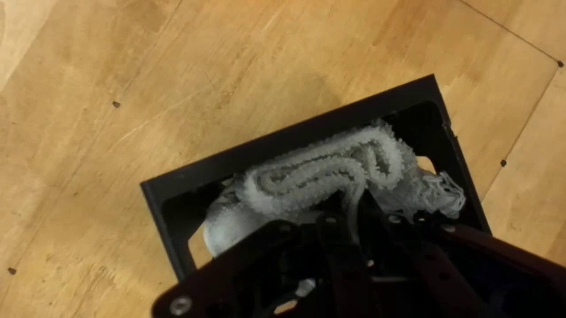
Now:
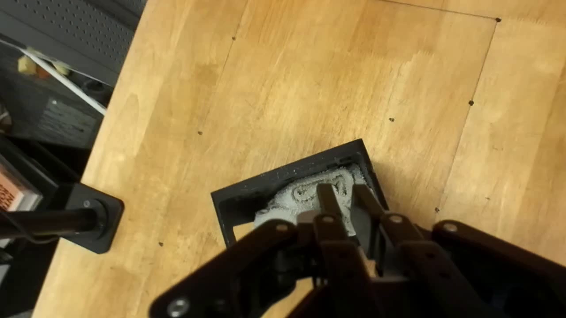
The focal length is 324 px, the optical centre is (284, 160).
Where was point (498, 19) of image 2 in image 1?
[560, 63]
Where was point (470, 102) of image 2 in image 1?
[502, 162]
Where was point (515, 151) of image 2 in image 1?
[533, 235]
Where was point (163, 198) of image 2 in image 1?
[29, 196]
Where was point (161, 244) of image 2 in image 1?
[12, 270]
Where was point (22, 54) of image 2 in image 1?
out of view
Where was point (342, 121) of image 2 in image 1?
hidden
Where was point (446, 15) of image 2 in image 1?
[507, 36]
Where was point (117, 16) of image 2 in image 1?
out of view
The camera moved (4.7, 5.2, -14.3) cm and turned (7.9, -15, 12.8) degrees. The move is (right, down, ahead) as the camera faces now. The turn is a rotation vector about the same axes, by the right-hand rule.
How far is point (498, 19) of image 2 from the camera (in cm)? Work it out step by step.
Match in image 1: (560, 63)
Lens distortion: small
Without the rotation = (560, 63) rotated by (-7.9, 15, -12.8) degrees = (694, 4)
Disparity in x = 694 - 498 = 196 px
Pixels from centre = 694 - 284 = 410 px
Depth = (focal length * move right - pixels from centre * move ahead) / disparity = (324 * 4.7 - 410 * (-14.3)) / 196 = (1522.8 - (-5863)) / 196 = 7385.8 / 196 = 37.7 cm
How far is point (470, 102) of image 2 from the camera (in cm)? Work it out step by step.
Match in image 1: (502, 162)
Lens distortion: small
Without the rotation = (502, 162) rotated by (-7.9, 15, -12.8) degrees = (654, 141)
Disparity in x = 654 - 470 = 184 px
Pixels from centre = 654 - 284 = 370 px
Depth = (focal length * move right - pixels from centre * move ahead) / disparity = (324 * 4.7 - 370 * (-14.3)) / 184 = (1522.8 - (-5291)) / 184 = 6813.8 / 184 = 37.0 cm
